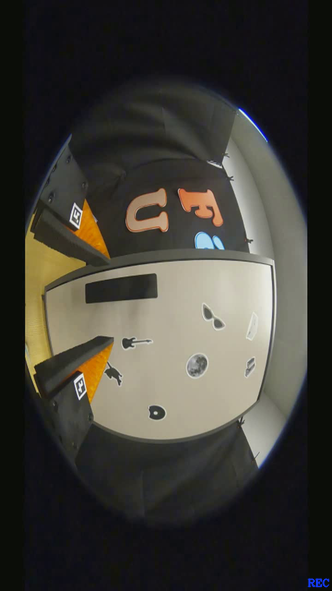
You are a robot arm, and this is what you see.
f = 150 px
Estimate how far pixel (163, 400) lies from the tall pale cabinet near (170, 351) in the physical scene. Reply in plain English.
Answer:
That's roughly 107 millimetres.
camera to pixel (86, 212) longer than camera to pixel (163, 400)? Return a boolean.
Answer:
false
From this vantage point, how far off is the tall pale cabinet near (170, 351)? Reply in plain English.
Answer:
The tall pale cabinet near (170, 351) sits about 236 millimetres away.
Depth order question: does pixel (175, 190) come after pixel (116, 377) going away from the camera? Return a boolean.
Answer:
true
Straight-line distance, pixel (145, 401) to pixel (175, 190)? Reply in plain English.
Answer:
Just about 1083 millimetres.
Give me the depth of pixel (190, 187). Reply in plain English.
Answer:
Looks like 838 millimetres.
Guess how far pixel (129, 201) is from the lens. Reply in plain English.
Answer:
The depth is 753 millimetres.
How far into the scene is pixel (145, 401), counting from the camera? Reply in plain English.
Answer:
That's 242 millimetres.
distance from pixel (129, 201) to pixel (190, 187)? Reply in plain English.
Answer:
I'd say 513 millimetres.
